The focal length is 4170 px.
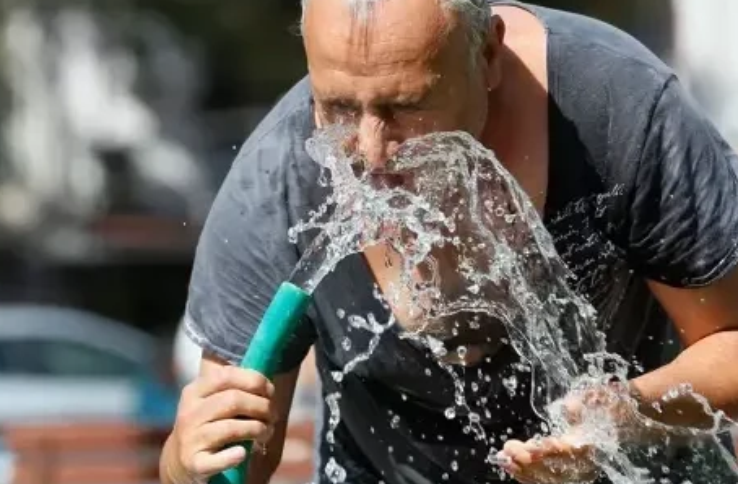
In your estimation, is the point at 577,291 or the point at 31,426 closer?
the point at 577,291

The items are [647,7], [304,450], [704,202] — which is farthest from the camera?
[647,7]

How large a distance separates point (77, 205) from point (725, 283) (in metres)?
37.7

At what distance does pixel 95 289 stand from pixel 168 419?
18777 millimetres

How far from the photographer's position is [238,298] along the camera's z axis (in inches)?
223

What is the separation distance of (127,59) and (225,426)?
3989 centimetres

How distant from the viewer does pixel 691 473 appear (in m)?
5.80

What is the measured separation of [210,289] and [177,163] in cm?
3721

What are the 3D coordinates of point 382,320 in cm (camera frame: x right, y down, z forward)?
(2, 11, 555)

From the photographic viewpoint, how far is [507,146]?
17.4 ft

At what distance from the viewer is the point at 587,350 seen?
18.5 ft

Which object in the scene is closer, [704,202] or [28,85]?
[704,202]

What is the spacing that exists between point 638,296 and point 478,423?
0.91ft

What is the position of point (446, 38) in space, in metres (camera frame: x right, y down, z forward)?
(0.09, -0.24, 4.89)

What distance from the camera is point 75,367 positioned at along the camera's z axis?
29.2 m

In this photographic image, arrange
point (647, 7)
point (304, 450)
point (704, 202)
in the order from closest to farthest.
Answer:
point (704, 202)
point (304, 450)
point (647, 7)

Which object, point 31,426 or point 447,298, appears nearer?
point 447,298

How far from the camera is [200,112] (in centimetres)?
4408

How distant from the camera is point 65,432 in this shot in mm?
14770

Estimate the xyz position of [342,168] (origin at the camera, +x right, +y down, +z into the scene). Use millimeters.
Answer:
(-33, -92, 5176)

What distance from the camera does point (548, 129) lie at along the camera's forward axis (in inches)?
210

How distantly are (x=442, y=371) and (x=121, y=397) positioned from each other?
2209cm

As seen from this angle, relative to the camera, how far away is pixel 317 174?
5423mm
